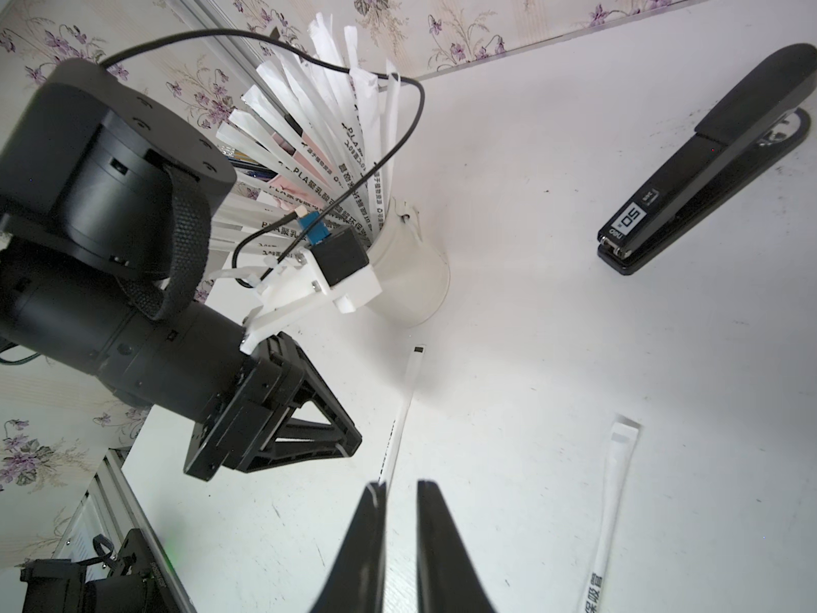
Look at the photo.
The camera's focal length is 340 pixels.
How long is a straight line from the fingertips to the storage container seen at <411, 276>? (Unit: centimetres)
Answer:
21.7
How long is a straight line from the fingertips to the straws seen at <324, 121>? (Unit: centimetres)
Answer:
26.2
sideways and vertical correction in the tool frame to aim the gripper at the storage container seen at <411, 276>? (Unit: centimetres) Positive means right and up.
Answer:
(1.3, -2.6)
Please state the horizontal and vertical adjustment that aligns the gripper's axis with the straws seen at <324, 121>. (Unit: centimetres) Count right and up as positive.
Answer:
(-5.7, 8.7)
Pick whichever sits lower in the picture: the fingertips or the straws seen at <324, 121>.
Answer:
the fingertips
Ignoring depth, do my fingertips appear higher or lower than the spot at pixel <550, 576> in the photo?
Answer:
higher
